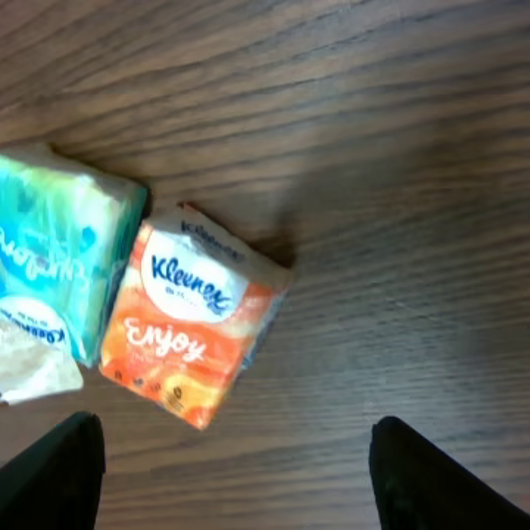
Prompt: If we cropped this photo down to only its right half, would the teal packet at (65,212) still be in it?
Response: no

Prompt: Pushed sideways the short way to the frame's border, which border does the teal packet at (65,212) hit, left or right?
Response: left

